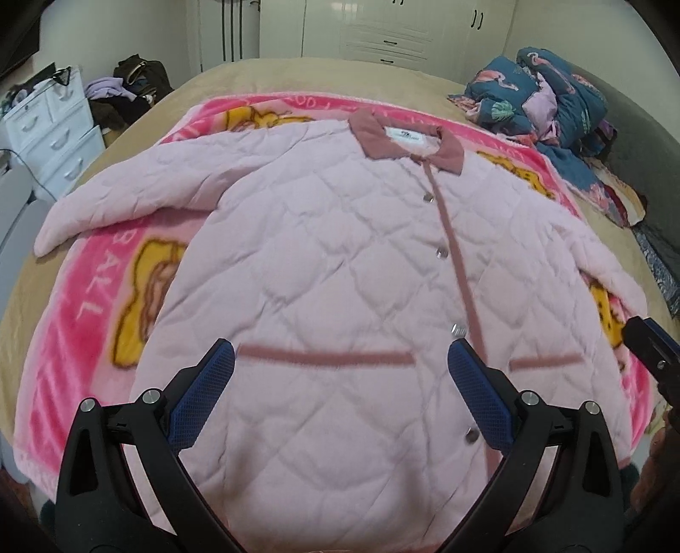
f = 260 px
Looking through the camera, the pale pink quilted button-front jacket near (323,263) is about 257 millimeters away.
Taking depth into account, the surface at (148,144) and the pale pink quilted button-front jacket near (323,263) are 550 millimeters apart.
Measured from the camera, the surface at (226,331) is 201 millimeters away.
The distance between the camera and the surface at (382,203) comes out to 330 millimeters.
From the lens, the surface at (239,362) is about 187 millimeters away.
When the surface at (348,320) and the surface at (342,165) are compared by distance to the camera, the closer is the surface at (348,320).
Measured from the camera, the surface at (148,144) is 439 millimeters away.
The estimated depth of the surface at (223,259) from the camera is 242 millimeters.
